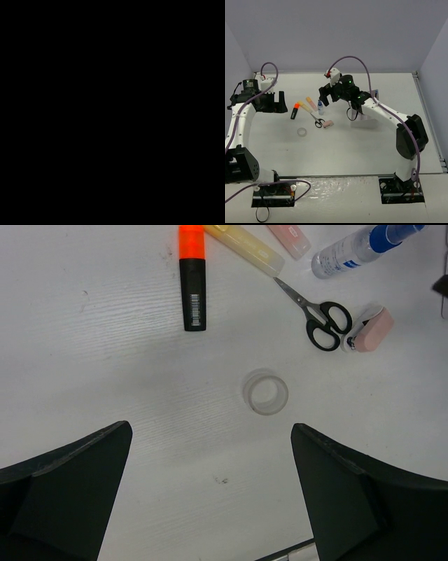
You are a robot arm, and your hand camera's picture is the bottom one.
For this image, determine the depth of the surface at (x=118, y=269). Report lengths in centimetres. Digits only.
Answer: 27.7
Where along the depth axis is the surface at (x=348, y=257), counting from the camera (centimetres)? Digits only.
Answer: 26.2
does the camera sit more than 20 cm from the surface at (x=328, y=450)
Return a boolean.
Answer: false
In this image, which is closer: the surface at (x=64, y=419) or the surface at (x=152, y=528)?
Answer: surface at (x=64, y=419)
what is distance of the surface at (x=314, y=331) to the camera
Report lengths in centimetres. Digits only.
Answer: 33.8
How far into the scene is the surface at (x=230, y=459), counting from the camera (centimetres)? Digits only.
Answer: 34.8
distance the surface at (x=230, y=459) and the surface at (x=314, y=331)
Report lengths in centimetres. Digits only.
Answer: 19.2
